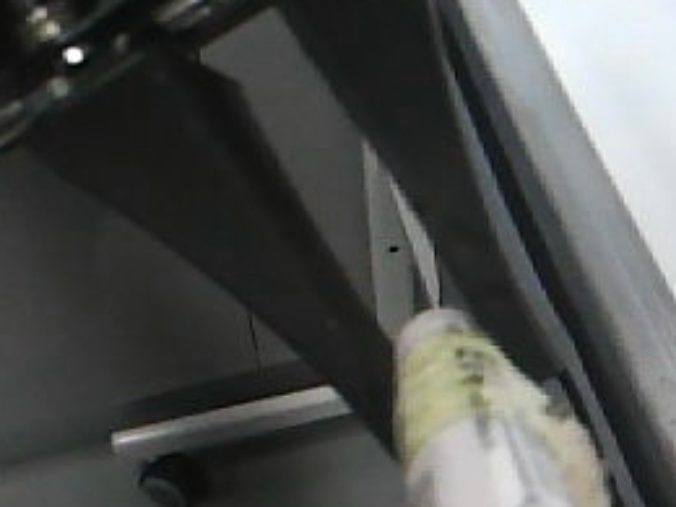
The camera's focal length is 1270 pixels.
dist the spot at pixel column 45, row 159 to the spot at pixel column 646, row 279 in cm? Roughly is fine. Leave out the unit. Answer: 19
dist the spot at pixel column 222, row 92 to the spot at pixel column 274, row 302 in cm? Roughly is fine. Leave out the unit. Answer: 3
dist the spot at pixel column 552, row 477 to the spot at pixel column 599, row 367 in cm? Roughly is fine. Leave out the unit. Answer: 23
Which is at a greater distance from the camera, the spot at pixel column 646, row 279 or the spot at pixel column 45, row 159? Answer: spot at pixel column 646, row 279
